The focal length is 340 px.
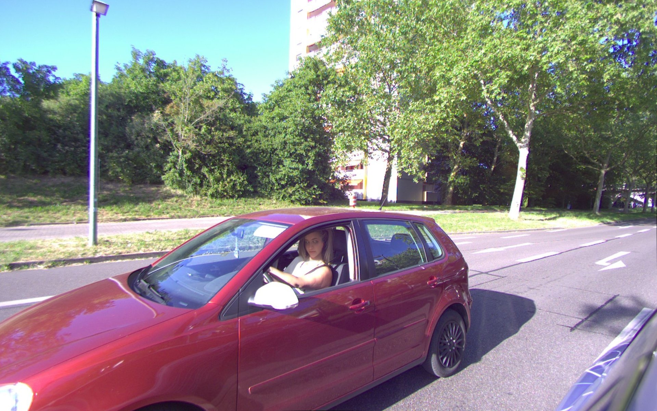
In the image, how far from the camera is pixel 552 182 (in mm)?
47824

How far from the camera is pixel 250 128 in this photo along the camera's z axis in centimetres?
2278

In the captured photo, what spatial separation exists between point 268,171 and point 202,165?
4.04 meters

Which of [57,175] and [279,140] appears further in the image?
[279,140]

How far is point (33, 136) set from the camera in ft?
54.5

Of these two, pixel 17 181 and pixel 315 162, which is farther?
pixel 315 162

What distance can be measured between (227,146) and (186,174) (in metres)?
3.69

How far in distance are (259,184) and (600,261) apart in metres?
17.5

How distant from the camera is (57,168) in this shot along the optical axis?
1768 cm

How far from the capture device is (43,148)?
17302 millimetres

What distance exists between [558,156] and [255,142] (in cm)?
4616

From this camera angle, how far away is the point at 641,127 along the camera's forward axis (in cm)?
3129

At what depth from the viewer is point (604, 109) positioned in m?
23.4

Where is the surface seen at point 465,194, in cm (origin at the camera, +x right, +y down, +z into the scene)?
(1607, -80, 3857)

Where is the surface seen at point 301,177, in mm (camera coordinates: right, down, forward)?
(-1483, -1516, 22340)

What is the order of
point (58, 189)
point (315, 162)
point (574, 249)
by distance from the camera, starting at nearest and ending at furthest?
point (574, 249) < point (58, 189) < point (315, 162)

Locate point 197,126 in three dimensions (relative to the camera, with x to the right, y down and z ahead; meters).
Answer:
(-7.78, -4.45, 20.90)

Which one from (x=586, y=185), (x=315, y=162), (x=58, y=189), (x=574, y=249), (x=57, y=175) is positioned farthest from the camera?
(x=586, y=185)

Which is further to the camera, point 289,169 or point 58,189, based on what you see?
point 289,169

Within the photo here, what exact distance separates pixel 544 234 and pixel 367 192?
32459mm

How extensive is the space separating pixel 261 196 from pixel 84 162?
381 inches

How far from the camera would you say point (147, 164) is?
63.8ft

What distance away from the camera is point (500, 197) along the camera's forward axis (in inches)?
1509
